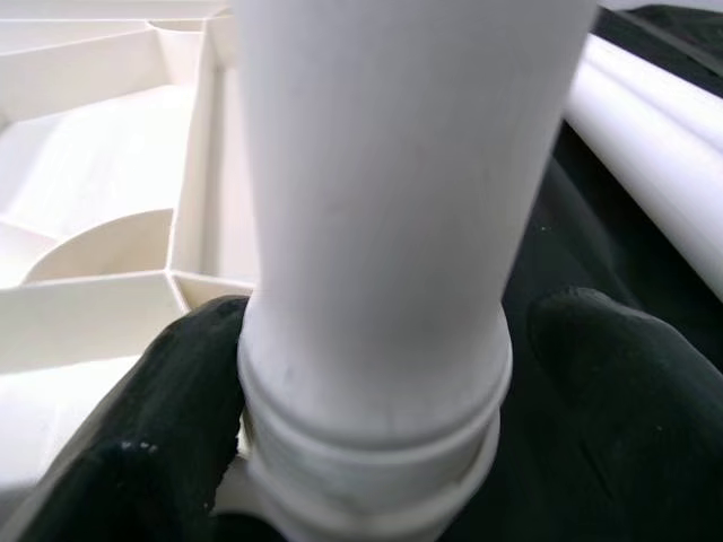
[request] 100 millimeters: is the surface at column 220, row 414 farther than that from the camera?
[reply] no
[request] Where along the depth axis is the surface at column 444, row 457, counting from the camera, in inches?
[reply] 2.5 inches
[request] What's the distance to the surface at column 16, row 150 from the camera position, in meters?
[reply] 0.251 meters
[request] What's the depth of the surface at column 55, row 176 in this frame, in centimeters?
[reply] 23.4 centimeters
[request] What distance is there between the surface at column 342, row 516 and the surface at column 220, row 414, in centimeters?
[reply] 2.3 centimeters
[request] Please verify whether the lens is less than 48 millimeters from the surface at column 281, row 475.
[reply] no
